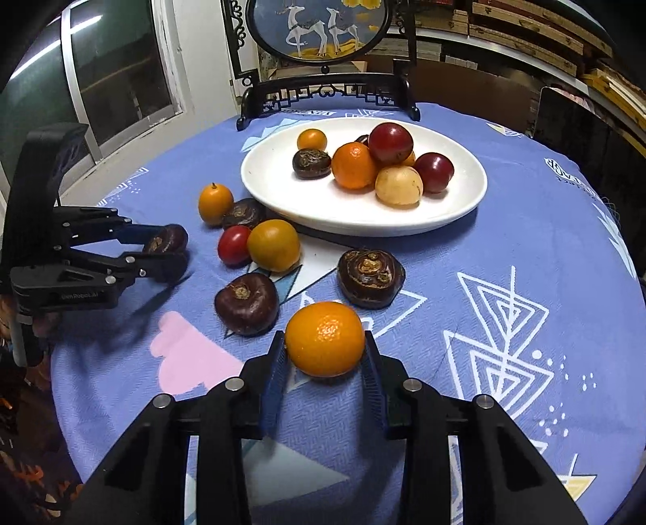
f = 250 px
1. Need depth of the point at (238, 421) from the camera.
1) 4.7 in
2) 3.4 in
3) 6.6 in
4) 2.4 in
4
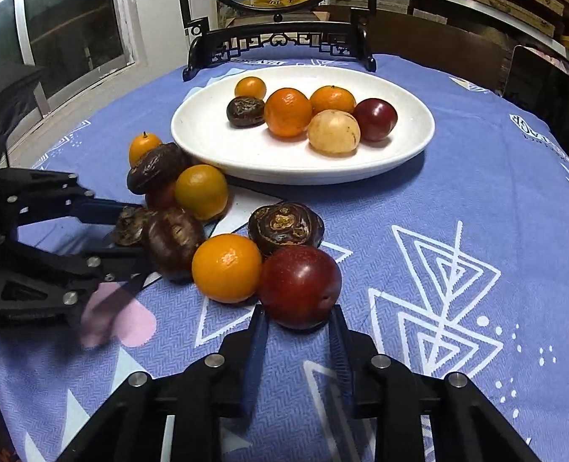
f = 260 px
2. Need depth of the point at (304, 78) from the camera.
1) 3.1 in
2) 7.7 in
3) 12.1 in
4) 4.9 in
3
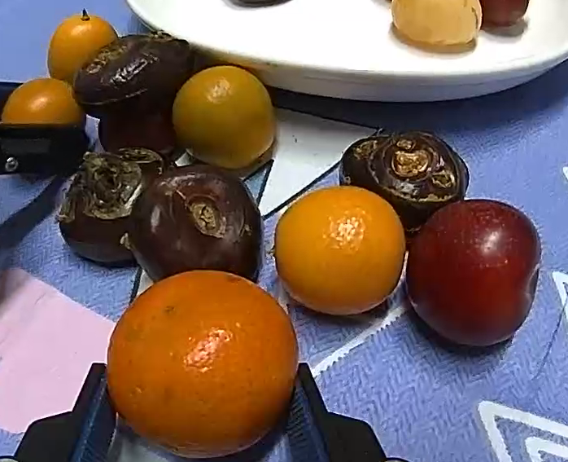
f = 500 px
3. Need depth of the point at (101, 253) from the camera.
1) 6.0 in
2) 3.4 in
1
